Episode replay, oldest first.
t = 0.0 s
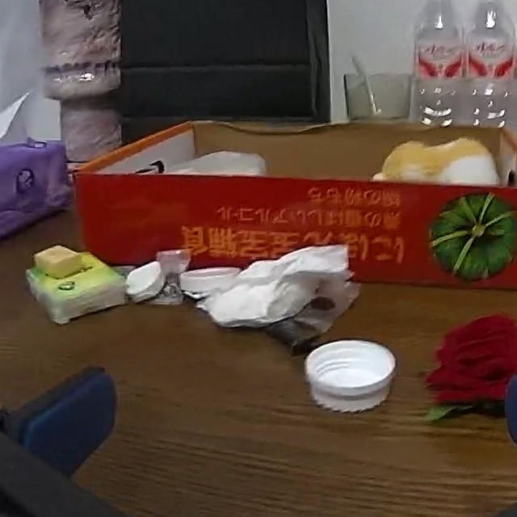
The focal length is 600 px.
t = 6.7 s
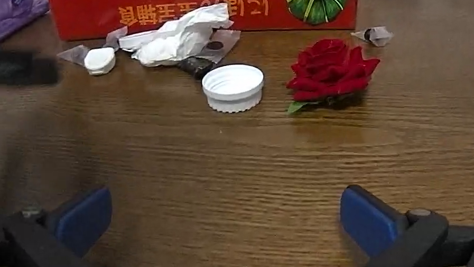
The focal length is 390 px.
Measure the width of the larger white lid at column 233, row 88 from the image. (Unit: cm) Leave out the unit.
4.0
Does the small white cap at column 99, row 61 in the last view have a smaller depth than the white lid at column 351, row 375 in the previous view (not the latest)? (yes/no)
no
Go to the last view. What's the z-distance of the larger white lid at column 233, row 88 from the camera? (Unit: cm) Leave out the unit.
25.6
